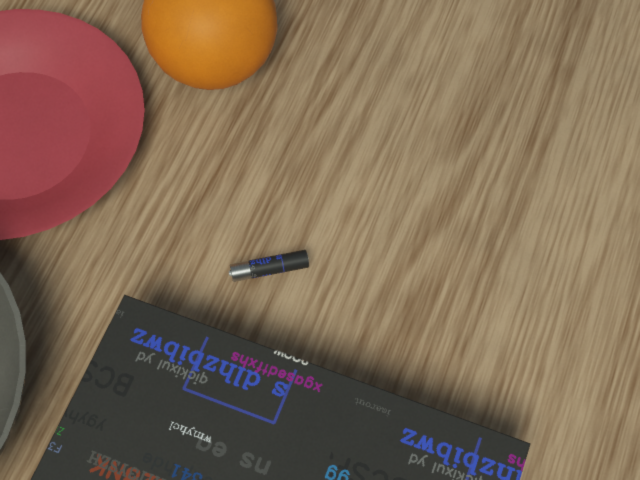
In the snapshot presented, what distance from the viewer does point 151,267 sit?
60.4cm

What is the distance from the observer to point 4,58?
657 millimetres

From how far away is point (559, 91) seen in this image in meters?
0.658

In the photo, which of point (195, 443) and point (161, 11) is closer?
point (195, 443)

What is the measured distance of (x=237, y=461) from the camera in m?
0.509

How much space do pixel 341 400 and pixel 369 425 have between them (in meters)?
0.019

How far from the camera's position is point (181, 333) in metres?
0.538

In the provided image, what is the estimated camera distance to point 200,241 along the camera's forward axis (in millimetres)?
612

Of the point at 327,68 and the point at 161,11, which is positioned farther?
the point at 327,68

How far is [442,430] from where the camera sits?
516mm

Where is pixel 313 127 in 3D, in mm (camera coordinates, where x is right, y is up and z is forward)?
(-4, 69, 646)

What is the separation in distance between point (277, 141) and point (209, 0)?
0.311 feet

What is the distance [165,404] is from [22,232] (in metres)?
0.141

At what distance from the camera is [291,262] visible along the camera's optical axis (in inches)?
23.43

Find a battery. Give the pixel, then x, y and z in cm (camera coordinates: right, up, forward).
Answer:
[269, 265], at (-2.8, -1.4, 59.4)

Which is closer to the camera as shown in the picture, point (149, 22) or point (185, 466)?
point (185, 466)

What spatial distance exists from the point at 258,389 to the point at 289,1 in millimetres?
281

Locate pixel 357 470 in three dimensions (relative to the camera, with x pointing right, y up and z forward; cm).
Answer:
(1.8, -11.0, 50.7)
